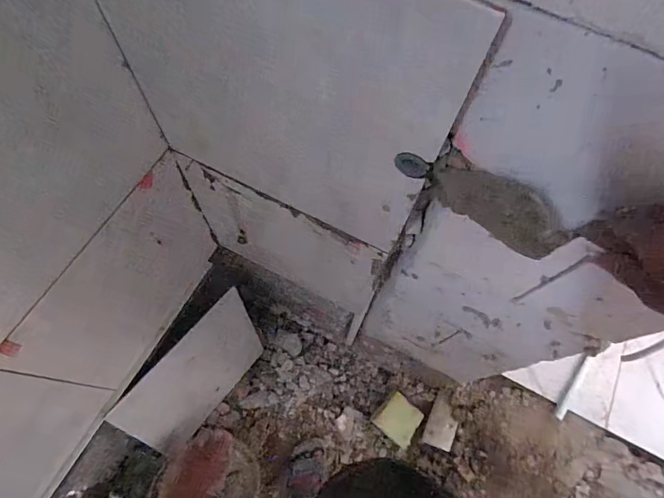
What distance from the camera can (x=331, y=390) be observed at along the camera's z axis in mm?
1368

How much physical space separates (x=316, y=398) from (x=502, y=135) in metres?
1.142

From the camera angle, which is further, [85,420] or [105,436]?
[105,436]

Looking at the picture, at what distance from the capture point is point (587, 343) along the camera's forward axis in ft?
1.991

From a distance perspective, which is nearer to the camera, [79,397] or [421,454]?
[79,397]

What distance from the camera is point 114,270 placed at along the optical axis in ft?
2.325

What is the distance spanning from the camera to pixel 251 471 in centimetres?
111.5

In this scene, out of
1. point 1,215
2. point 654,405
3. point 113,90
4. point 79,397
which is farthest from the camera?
point 654,405

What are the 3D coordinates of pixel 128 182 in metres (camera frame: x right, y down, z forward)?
(-0.319, -0.104, 0.643)

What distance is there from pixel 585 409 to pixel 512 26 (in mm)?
1267

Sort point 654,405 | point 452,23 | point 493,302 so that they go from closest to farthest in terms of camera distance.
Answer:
point 452,23
point 493,302
point 654,405

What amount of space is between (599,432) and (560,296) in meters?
0.951

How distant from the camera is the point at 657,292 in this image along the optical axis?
0.313 meters

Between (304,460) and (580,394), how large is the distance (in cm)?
82.9

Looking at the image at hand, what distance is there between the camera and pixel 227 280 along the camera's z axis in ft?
3.557

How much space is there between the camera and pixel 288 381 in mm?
1341

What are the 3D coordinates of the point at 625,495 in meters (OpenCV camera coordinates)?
(0.834, 0.703, 1.171)

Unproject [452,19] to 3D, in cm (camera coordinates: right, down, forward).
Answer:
(8.2, -15.6, 27.7)

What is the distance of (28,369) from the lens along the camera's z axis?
62.3cm

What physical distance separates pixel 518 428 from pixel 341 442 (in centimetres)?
52.9

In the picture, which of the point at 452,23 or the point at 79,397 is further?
the point at 79,397

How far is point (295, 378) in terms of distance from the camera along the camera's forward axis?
1.343m

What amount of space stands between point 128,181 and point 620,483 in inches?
58.28
